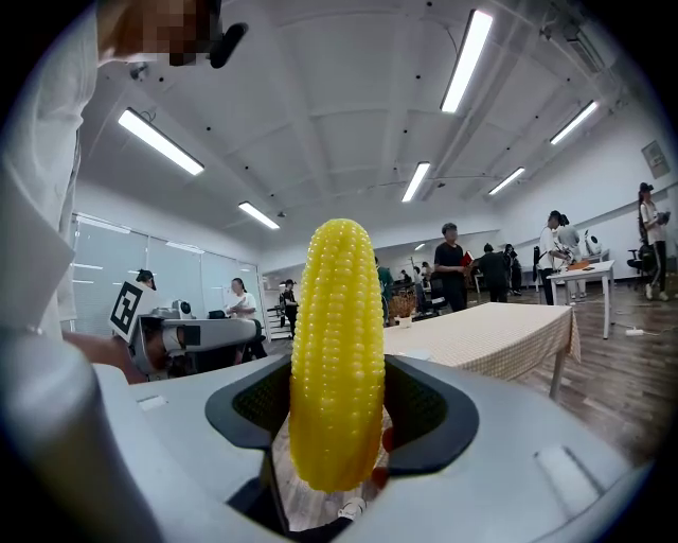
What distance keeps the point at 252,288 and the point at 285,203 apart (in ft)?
8.217

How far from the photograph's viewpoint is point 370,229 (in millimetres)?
4460

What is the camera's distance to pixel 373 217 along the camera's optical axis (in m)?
4.485

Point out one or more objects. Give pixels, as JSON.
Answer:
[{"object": "cob", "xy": [337, 415]}, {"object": "table", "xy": [498, 340]}]

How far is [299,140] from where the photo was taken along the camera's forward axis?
2.215 meters

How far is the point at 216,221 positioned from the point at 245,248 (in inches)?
43.23

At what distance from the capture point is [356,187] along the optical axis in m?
3.847

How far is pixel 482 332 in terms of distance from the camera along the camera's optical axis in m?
0.663

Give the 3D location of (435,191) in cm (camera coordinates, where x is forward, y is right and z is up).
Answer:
(398.9, 286.7, 244.1)

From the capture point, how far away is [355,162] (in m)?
3.004

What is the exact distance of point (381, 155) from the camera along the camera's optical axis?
2.822 m

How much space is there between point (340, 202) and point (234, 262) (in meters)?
3.307

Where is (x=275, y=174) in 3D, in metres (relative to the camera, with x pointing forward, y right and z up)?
(2.915, -1.314, 2.091)

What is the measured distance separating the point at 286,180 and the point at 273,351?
12.852ft

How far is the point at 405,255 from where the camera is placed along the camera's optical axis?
5.029m

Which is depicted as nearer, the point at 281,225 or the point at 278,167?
the point at 278,167

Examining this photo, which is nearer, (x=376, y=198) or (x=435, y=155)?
(x=435, y=155)
